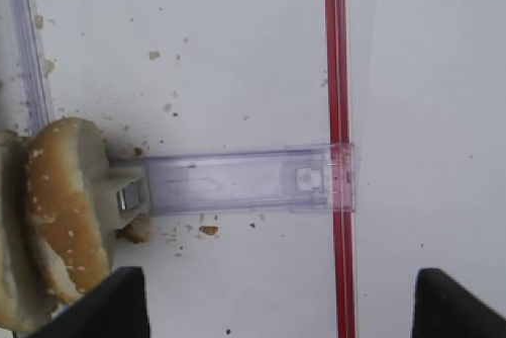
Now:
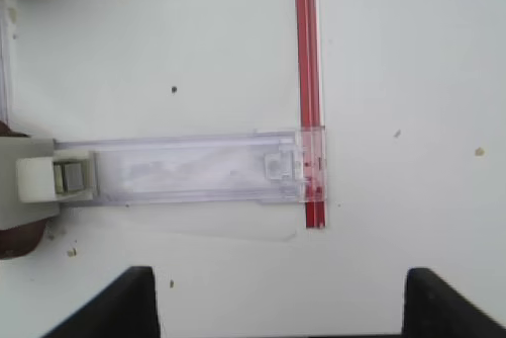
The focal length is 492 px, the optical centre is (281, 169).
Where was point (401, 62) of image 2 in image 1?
hidden
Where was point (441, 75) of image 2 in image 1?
hidden
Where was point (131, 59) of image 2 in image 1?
[192, 308]
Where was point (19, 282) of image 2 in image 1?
out of view
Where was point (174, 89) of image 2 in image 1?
[228, 331]
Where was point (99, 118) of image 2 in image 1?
out of view
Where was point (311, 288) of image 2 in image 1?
out of view
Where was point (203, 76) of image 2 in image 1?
[254, 322]
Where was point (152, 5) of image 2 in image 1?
[208, 266]
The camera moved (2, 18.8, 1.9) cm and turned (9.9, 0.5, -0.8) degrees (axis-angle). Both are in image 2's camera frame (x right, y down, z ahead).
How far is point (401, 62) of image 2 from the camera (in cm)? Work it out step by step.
In image 1: hidden, so can't triangulate
Estimated depth ≈ 25.2 cm
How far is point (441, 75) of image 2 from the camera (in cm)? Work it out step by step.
In image 1: hidden, so can't triangulate
Estimated depth ≈ 25.1 cm
